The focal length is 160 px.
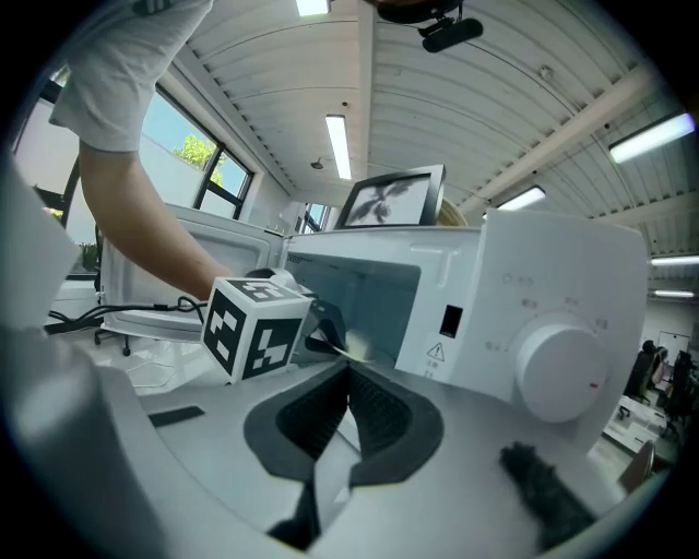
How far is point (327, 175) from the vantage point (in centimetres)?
289.4

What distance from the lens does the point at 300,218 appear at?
3.92 metres

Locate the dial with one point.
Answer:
[559, 375]

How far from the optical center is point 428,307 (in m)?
0.12

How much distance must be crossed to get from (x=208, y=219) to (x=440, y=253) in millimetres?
344

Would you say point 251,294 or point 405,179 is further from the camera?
point 405,179

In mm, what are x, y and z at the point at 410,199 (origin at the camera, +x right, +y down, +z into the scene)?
(74, -99, 184)

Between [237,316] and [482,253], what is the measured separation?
0.15 metres

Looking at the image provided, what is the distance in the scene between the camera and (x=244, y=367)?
9.7 cm

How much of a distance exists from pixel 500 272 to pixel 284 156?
3.49m

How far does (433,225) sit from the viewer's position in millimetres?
154

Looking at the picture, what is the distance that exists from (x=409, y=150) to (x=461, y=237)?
8.086 ft

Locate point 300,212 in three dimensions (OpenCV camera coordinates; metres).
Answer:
(-1.239, -1.717, 3.920)

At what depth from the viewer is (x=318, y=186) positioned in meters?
3.40

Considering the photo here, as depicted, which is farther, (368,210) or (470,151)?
(470,151)

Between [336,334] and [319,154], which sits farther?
[319,154]

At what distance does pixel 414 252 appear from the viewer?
0.13 metres

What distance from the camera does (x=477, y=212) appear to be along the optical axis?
2.37 metres
